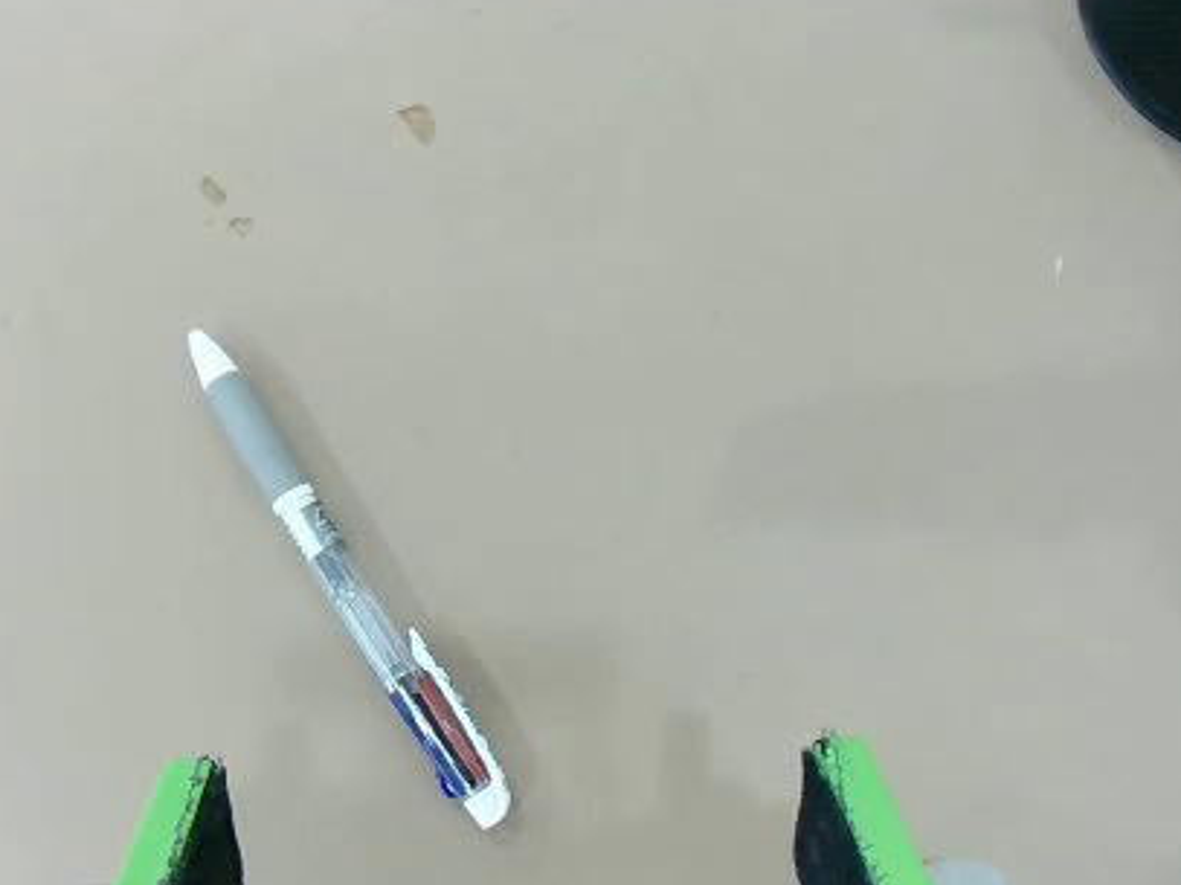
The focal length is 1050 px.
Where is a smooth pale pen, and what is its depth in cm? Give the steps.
Position in the image: (343, 584)
Opposite edges: (199, 331), (498, 822)
Size in pixels = √((498 − 199)² + (822 − 331)²) = 575 px
Physical size ≈ 13.9 cm
Distance from the camera = focal length × physical size / size in pixels = 1050 × 13.9 / 575 = 25.4 cm
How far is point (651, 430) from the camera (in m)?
0.245
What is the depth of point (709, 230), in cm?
24.9
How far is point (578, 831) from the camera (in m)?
0.237
